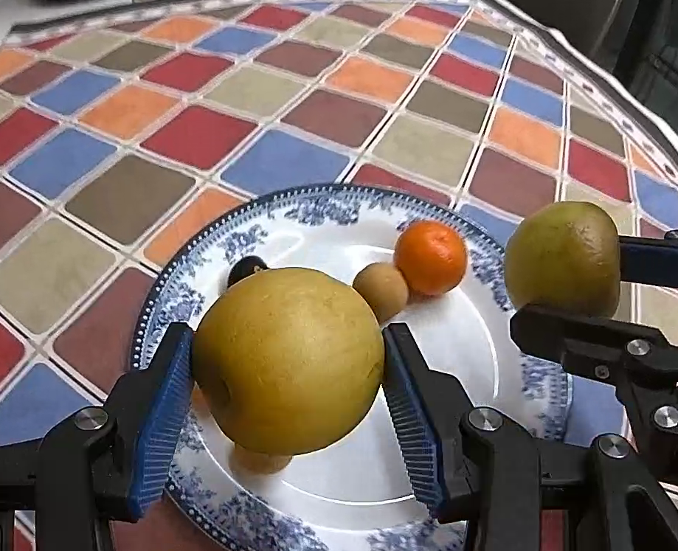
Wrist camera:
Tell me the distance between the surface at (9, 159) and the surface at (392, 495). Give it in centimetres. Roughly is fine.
approximately 34 cm
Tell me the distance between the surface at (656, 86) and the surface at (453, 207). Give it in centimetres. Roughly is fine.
approximately 136 cm
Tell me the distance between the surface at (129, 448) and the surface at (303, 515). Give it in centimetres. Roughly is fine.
approximately 12 cm
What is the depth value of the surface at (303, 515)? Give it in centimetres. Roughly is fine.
approximately 17 cm
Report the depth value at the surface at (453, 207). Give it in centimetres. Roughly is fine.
approximately 29 cm
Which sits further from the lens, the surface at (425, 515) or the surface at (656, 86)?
the surface at (656, 86)
